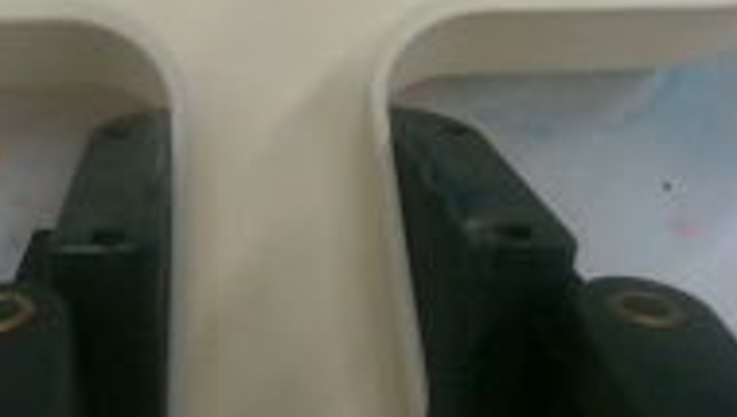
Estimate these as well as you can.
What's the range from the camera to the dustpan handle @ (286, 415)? 10 cm
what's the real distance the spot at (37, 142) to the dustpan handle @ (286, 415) 7 cm
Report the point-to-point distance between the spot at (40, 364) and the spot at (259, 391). 4 cm
